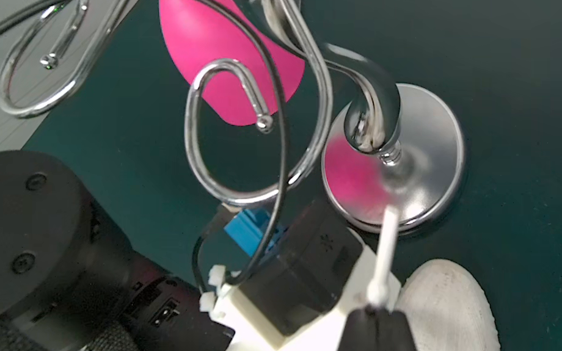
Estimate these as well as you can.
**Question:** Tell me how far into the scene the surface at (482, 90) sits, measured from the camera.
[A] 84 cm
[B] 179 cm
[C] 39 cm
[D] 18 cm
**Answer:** C

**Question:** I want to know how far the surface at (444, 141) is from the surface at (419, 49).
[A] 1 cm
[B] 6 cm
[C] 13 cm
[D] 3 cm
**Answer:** C

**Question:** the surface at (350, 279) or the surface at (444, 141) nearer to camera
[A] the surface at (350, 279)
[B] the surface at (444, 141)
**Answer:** A

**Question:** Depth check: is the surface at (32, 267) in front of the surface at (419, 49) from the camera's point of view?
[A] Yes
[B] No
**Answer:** A

